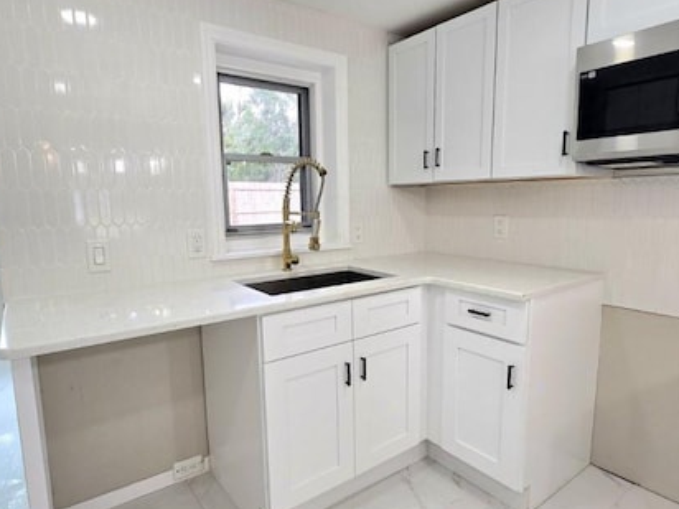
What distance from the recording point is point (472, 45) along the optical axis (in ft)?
6.90

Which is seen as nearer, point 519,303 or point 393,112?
point 519,303

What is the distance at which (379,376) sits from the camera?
6.19 ft

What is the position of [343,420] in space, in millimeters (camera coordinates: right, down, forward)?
(19, 685, 1780)

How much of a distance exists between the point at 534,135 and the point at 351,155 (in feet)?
3.24

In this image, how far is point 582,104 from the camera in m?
1.67

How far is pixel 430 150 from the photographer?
2.35 metres

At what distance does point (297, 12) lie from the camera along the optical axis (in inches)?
86.9

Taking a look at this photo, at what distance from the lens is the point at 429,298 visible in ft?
6.64

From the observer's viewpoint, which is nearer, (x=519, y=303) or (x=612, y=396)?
(x=519, y=303)

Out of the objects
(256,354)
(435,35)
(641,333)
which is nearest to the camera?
(256,354)

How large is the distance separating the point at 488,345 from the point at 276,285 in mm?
1007

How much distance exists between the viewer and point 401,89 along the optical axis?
8.22 ft

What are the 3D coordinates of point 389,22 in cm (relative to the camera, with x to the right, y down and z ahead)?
(28, -126, 243)

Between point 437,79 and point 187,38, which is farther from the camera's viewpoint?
point 437,79

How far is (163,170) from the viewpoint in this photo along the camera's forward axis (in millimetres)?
1885

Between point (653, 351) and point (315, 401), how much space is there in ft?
4.75

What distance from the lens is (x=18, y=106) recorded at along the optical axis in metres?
1.60

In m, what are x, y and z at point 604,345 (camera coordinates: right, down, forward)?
(1.22, 0.42, 1.98)

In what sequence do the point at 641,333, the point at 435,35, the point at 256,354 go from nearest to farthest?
the point at 256,354
the point at 641,333
the point at 435,35

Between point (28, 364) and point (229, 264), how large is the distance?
1.01 meters

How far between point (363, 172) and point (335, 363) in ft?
4.03

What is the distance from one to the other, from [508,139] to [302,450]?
5.21ft
